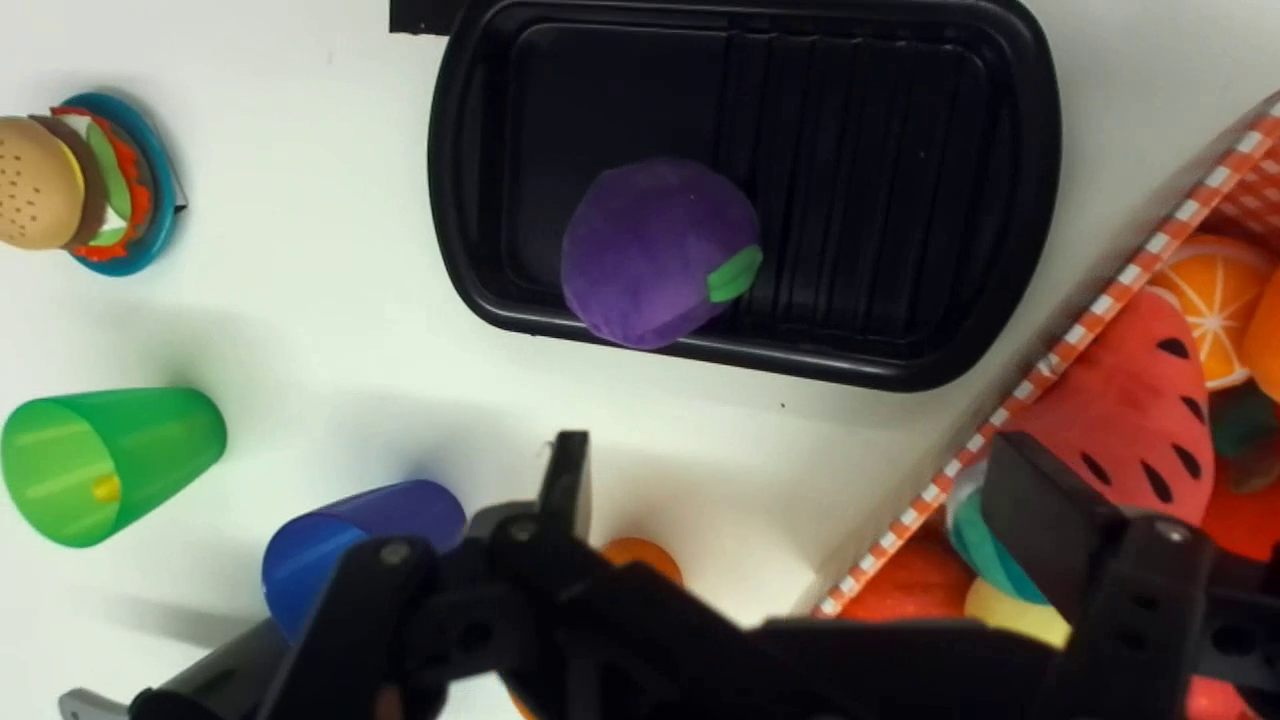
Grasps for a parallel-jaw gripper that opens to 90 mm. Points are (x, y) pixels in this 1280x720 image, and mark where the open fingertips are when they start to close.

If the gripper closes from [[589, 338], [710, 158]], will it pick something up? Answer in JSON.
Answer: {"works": true}

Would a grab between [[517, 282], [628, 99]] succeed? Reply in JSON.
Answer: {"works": false, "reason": "slips"}

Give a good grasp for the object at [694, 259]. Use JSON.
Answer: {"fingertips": [[659, 361], [664, 148]]}

